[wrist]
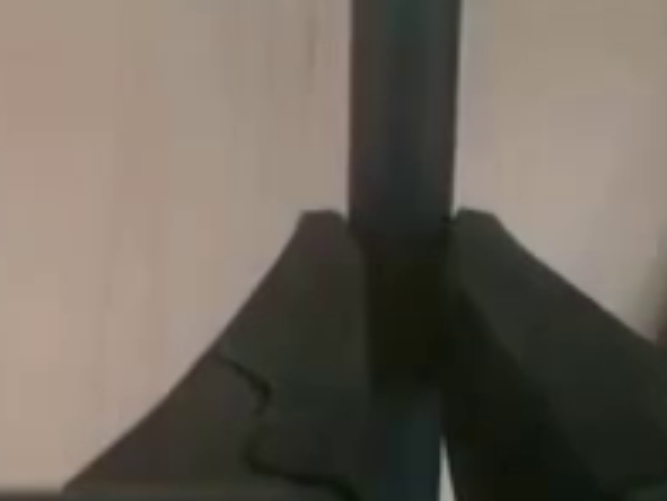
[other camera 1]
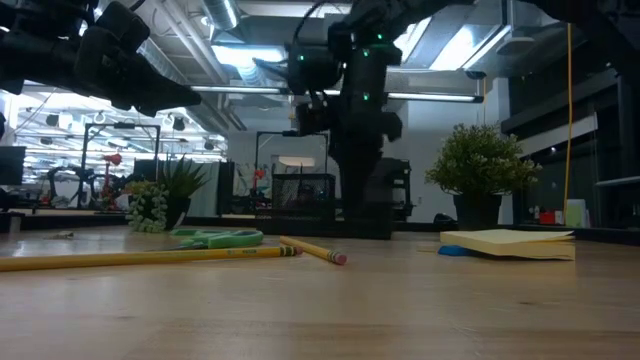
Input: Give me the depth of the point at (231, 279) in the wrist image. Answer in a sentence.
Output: The z-distance from the camera to the point at (231, 279) in the wrist image is 0.163 metres.
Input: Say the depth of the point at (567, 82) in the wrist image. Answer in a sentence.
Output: Looking through the camera, the point at (567, 82) in the wrist image is about 0.153 metres away.
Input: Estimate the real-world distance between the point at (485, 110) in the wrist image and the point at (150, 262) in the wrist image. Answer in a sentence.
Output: The point at (485, 110) in the wrist image and the point at (150, 262) in the wrist image are 0.053 metres apart.
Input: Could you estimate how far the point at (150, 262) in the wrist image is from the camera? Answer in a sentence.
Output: The point at (150, 262) in the wrist image has a depth from the camera of 0.161 metres.
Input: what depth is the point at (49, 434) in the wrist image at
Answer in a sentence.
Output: The estimated depth of the point at (49, 434) in the wrist image from the camera is 0.171 metres.
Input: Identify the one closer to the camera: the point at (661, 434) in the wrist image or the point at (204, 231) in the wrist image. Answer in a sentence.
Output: Checking the point at (661, 434) in the wrist image against the point at (204, 231) in the wrist image, the one with less depth is the point at (661, 434) in the wrist image.
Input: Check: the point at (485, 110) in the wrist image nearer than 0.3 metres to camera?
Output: Yes
